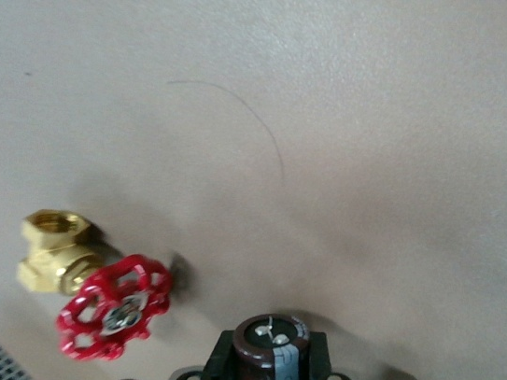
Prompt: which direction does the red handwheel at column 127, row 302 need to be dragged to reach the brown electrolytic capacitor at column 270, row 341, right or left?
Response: right

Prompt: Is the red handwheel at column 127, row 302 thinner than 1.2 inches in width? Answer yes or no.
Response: no

